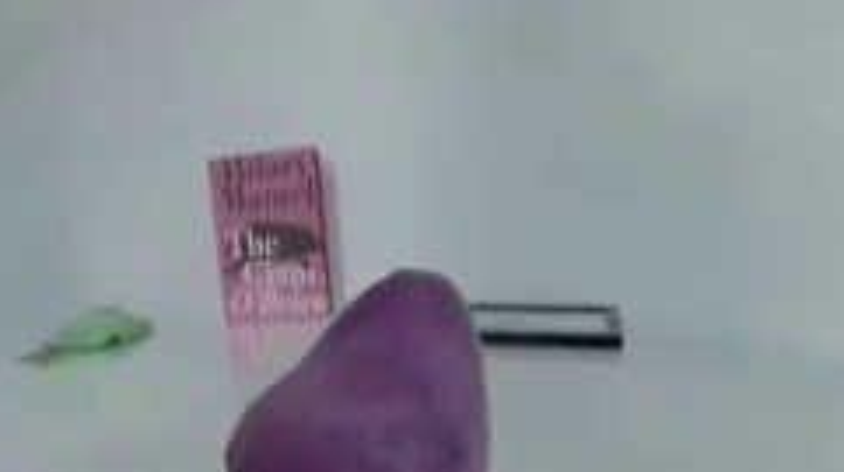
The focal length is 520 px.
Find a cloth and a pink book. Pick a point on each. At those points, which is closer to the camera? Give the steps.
Cloth: pixel (362, 463), depth ~ 10.2 cm
Pink book: pixel (267, 201), depth ~ 72.0 cm
Comparison: 10.2 < 72.0
Closer to the camera: cloth
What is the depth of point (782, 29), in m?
0.508
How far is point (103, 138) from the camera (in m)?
0.895
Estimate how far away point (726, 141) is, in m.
0.564
